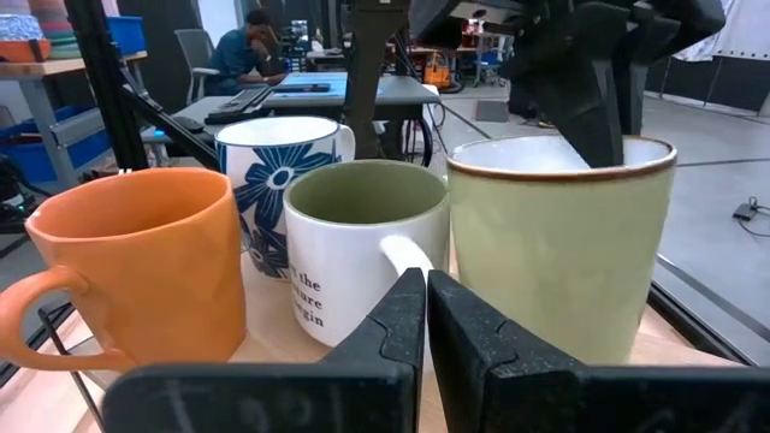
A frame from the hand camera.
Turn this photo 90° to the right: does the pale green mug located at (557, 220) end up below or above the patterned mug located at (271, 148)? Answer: Below
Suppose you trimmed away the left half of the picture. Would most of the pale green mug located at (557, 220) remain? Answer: Yes
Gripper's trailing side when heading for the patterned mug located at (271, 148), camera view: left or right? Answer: Right
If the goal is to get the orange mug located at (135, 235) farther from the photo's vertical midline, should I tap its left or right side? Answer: Right
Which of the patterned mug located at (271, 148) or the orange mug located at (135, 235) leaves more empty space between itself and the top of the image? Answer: The orange mug
